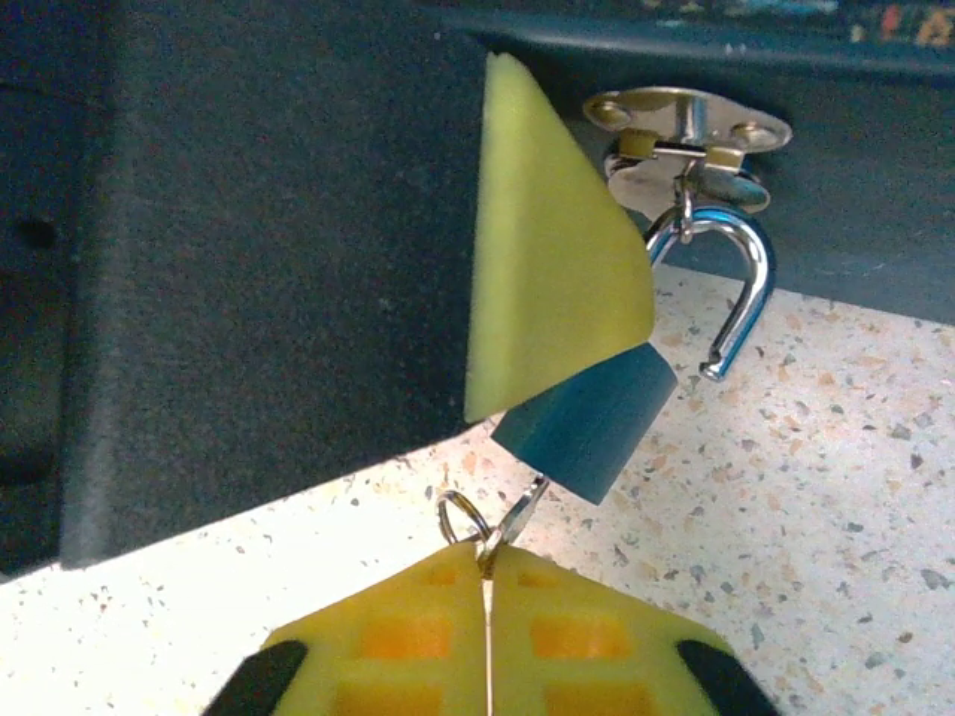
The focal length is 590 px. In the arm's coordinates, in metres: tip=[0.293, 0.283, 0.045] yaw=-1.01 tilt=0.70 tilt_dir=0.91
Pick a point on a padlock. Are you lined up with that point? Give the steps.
Padlock: pixel (585, 425)
Where the gripper would land if lowered straight down: (532, 554)
Gap right in the picture ~ 0.017 m
Gap up in the picture ~ 0.023 m
Picture right, in the arm's axes = (cos(yaw), sin(yaw)) = (cos(-1.01), sin(-1.01)) = (0.532, -0.847)
Picture up, in the arm's axes = (-sin(yaw), cos(yaw)) = (0.847, 0.532)
Move = gap right * picture right + gap up * picture up = 0.017 * (0.532, -0.847) + 0.023 * (0.847, 0.532) = (0.029, -0.002) m
New position = tip + move = (0.293, 0.283) + (0.029, -0.002) = (0.322, 0.281) m
Distance to move = sqrt(0.029**2 + (-0.002)**2) = 0.029 m
Lined up (within 0.02 m)? 0.029 >= 0.02, so no
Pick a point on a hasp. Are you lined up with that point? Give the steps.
Hasp: pixel (687, 120)
Where the gripper would land if lowered straight down: (532, 554)
Gap right in the picture ~ 0.033 m
Gap up in the picture ~ 0.055 m
Picture right, in the arm's axes = (cos(yaw), sin(yaw)) = (cos(-1.01), sin(-1.01)) = (0.532, -0.847)
Picture up, in the arm's axes = (-sin(yaw), cos(yaw)) = (0.847, 0.532)
Move = gap right * picture right + gap up * picture up = 0.033 * (0.532, -0.847) + 0.055 * (0.847, 0.532) = (0.064, 0.001) m
New position = tip + move = (0.293, 0.283) + (0.064, 0.001) = (0.357, 0.284) m
Distance to move = sqrt(0.064**2 + 0.001**2) = 0.064 m
Lined up (within 0.02 m)? 0.064 >= 0.02, so no
